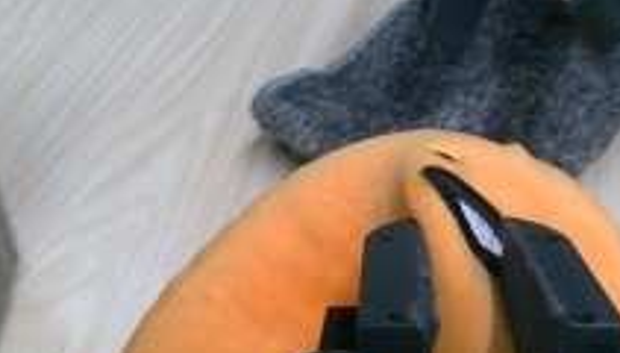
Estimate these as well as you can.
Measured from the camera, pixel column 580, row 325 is 6.6 centimetres away.
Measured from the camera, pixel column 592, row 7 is 17.9 centimetres away.
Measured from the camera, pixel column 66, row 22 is 37.5 centimetres away.
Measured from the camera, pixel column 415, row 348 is 7.2 centimetres away.
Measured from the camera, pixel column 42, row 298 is 23.2 centimetres away.
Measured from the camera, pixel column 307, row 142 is 25.7 centimetres away.
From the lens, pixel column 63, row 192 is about 27.2 centimetres away.
